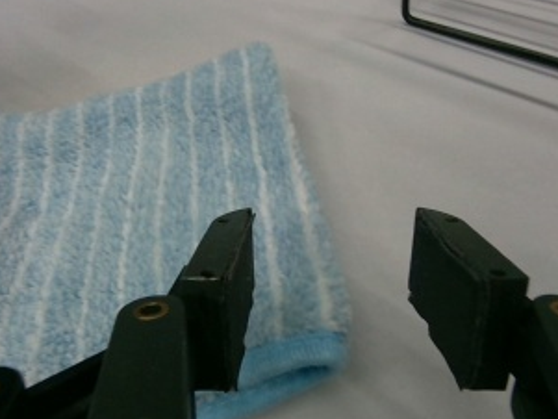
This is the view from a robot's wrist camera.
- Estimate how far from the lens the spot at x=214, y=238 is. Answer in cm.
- 8.8 cm.
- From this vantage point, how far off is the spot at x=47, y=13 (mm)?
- Approximately 314 mm.
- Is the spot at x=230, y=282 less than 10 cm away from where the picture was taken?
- Yes
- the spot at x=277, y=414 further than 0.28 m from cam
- No
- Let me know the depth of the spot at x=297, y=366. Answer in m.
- Maybe 0.121 m.
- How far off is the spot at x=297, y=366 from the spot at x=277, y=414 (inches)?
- My estimate is 0.8 in.
